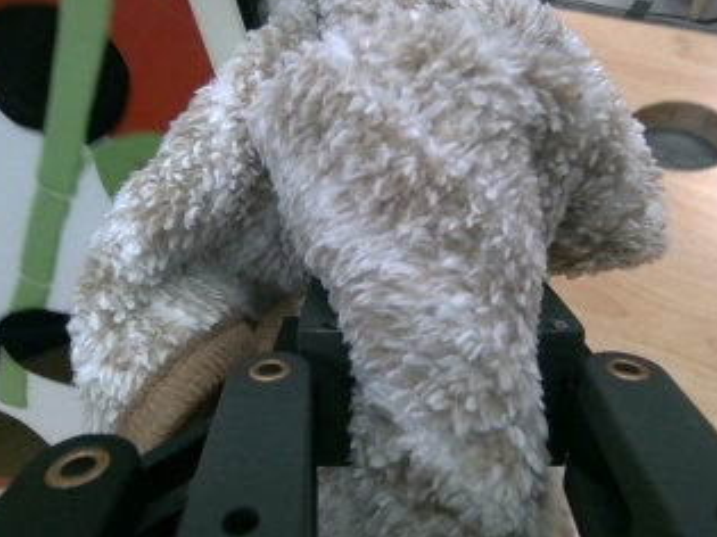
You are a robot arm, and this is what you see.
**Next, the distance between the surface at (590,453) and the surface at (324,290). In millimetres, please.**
Straight line: 47mm.

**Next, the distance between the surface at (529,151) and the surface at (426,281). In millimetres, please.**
Straight line: 26mm.

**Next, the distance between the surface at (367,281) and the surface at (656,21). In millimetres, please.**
Straight line: 1587mm.

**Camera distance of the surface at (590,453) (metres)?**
Close to 0.069m.

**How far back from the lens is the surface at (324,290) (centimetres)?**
8.4cm from the camera.

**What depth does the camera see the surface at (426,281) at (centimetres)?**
Estimated at 6.9cm.

